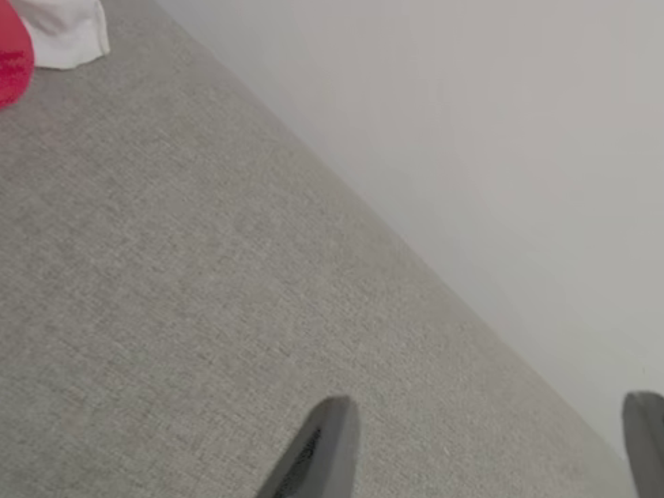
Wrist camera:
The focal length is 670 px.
Point (17, 129) and point (319, 95) differ in depth, and the closer of them is point (17, 129).
The distance between the camera and point (630, 134) comes out to 53 centimetres.
Given point (57, 15) and point (389, 320), the farther one from the lens is point (389, 320).
Point (630, 134) lies at a distance from point (57, 15) of about 42 centimetres.
From point (319, 95) to point (389, 320) it is 28 centimetres.
The estimated depth of point (46, 169) from the camera is 26 centimetres.
Measured in 3D, the distance from point (46, 169) to point (285, 423) is 12 centimetres.
